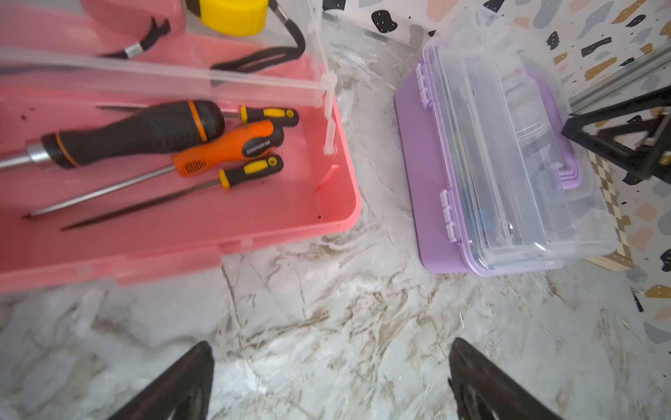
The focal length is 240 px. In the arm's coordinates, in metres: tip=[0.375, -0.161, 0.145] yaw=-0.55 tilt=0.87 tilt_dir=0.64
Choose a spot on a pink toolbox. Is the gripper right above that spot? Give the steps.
Pink toolbox: pixel (290, 196)
Spot straight below the gripper: (273, 325)
Gap right in the picture ≈ 0.007 m
Gap up in the picture ≈ 0.115 m
Picture right, in the arm's axes = (cos(yaw), sin(yaw)) = (cos(-0.55), sin(-0.55)) = (0.853, -0.523)
Picture up, in the arm's axes = (-sin(yaw), cos(yaw)) = (0.523, 0.853)
Move = gap right × picture right + gap up × picture up = 0.007 × (0.853, -0.523) + 0.115 × (0.523, 0.853) = (0.066, 0.094) m
Target = tip + move = (0.375, -0.161) + (0.066, 0.094) = (0.441, -0.067) m
Distance to move = √(0.066² + 0.094²) = 0.115 m
Lined up (within 0.02 m)? 0.115 ≥ 0.02, so no
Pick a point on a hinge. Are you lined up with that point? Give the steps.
Hinge: pixel (425, 95)
Spot straight below the gripper: (273, 325)
Gap right in the picture ≈ 0.147 m
Gap up in the picture ≈ 0.234 m
Picture right, in the arm's axes = (cos(yaw), sin(yaw)) = (cos(-0.55), sin(-0.55)) = (0.853, -0.523)
Picture up, in the arm's axes = (-sin(yaw), cos(yaw)) = (0.523, 0.853)
Move = gap right × picture right + gap up × picture up = 0.147 × (0.853, -0.523) + 0.234 × (0.523, 0.853) = (0.248, 0.123) m
Target = tip + move = (0.375, -0.161) + (0.248, 0.123) = (0.623, -0.038) m
Distance to move = √(0.248² + 0.123²) = 0.277 m
Lined up (within 0.02 m)? 0.277 ≥ 0.02, so no
